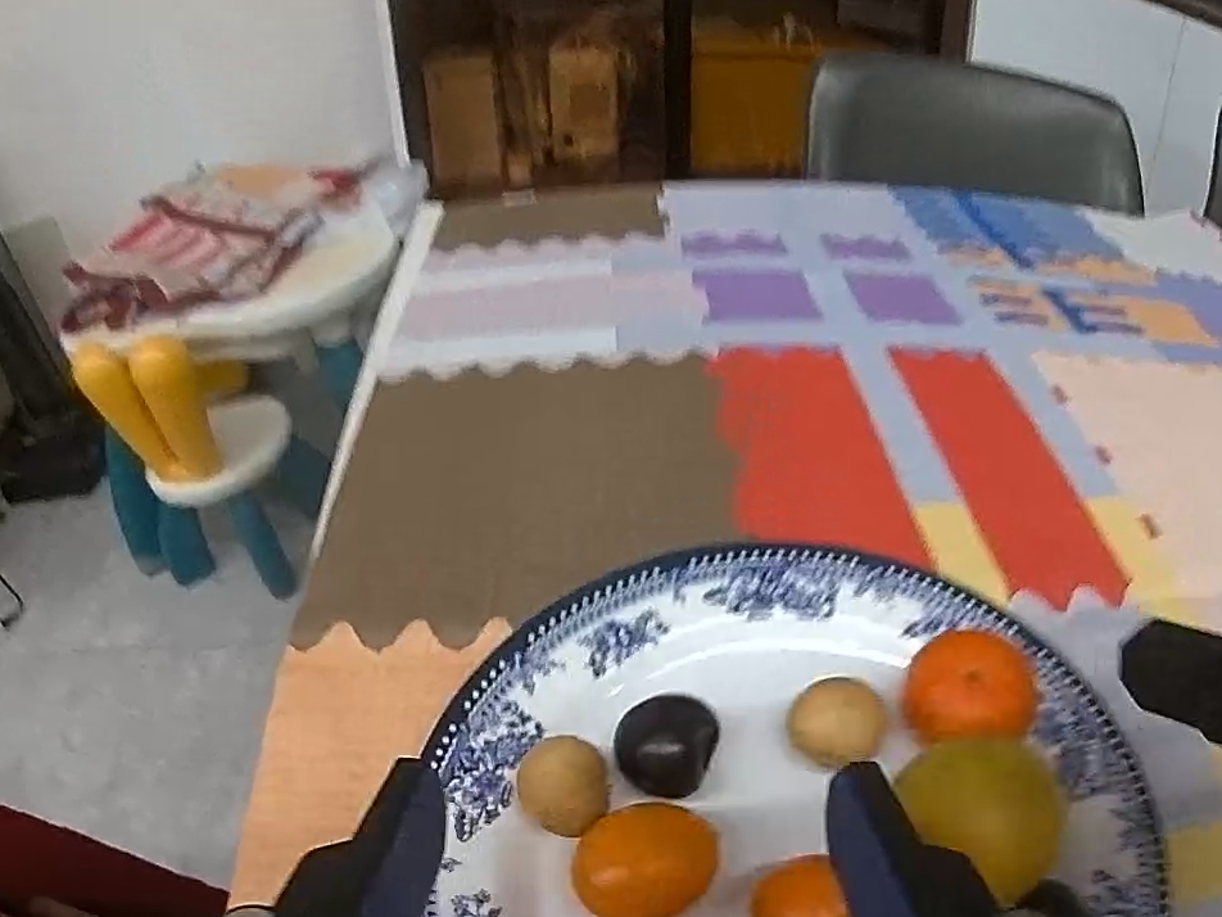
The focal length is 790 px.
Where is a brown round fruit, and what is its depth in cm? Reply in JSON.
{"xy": [840, 719], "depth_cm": 20.9}
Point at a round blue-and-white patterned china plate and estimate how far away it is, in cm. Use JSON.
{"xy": [741, 626], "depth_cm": 25.3}
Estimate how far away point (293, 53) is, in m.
1.127
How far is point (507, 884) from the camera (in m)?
0.195
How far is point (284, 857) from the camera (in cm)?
20.2
